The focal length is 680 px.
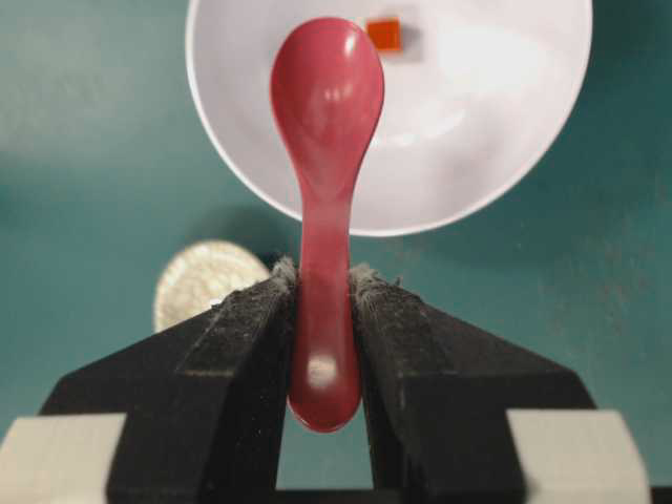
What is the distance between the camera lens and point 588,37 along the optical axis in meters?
0.243

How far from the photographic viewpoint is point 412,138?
314 mm

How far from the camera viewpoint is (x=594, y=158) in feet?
1.013

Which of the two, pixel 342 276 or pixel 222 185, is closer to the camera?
pixel 342 276

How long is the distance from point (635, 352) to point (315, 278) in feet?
0.674

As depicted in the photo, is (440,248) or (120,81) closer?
(440,248)

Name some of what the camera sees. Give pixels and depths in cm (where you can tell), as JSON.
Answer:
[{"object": "block", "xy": [383, 35], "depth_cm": 30.0}, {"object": "spoon", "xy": [327, 126]}, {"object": "bowl", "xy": [494, 126], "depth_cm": 28.8}]

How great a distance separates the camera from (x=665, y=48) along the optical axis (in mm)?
302

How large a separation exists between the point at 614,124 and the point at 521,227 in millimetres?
61

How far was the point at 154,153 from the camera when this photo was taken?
35.2 cm

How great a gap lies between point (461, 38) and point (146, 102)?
0.530 feet

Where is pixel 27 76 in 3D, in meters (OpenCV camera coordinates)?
(-0.163, -0.100, 0.366)

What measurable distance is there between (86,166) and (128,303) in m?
0.076

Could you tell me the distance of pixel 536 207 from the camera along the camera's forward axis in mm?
314

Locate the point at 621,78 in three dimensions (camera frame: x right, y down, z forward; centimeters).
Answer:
(13.0, -8.2, 30.6)

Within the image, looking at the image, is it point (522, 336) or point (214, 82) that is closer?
point (214, 82)

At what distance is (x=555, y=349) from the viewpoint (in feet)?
1.028

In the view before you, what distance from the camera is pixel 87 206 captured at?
360 millimetres
